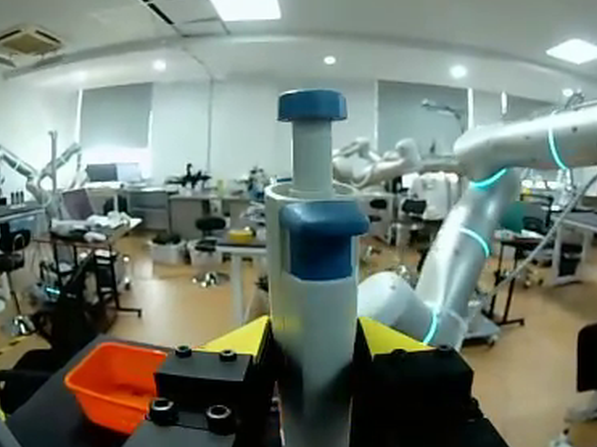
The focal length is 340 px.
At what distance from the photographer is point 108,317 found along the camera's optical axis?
2249mm

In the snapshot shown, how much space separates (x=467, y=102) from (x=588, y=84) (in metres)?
2.147

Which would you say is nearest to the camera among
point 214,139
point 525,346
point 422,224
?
point 525,346

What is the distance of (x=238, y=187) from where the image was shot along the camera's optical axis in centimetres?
440.6

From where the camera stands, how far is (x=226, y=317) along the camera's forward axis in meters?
2.479

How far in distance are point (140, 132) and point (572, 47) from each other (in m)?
6.118

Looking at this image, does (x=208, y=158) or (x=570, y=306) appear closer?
(x=570, y=306)

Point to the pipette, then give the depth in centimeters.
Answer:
[316,322], 8.8 centimeters

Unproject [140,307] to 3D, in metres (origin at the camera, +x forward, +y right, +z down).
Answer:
(2.495, -1.265, 0.700)

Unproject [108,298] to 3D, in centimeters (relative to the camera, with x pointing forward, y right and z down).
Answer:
(245.5, -155.2, 64.2)

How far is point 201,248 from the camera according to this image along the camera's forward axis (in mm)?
3214

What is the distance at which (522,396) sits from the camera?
54.42 inches

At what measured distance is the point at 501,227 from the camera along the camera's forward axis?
87.68 inches

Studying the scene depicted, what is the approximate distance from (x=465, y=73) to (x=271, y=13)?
9.456 ft

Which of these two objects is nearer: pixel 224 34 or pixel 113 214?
pixel 113 214

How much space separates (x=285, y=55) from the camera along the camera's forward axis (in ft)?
12.796

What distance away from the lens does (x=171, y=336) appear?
2.123 m

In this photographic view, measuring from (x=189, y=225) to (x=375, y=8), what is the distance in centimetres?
314.0
